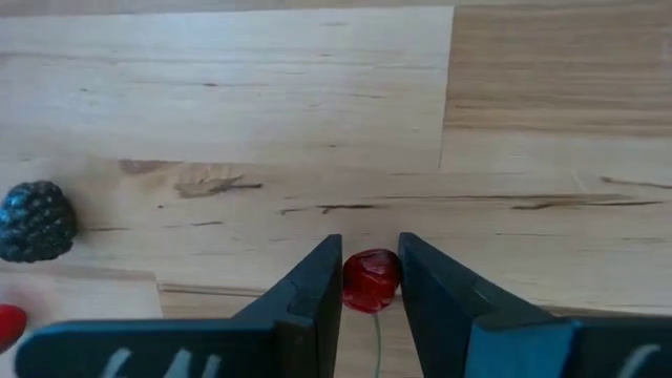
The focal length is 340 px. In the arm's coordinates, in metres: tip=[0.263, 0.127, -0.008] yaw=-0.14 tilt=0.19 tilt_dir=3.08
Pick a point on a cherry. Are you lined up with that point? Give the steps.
Cherry: at (370, 278)
Where the gripper would land: (378, 248)
Offset right in the image: about -0.001 m
Offset up in the image: about -0.004 m
Image right, in the arm's axes = (cos(yaw), sin(yaw)) = (cos(-0.14), sin(-0.14)) = (0.990, -0.140)
Image up, in the arm's axes = (-sin(yaw), cos(yaw)) = (0.140, 0.990)
Move = offset right * image right + offset up * image up = -0.001 * (0.990, -0.140) + (-0.004) * (0.140, 0.990) = (-0.002, -0.004) m
Goal = tip + move = (0.263, 0.127) + (-0.002, -0.004) = (0.261, 0.123) m
Distance to move = sqrt((-0.002)^2 + (-0.004)^2) = 0.004 m
Lined up (within 0.02 m)? 0.004 < 0.02, so yes
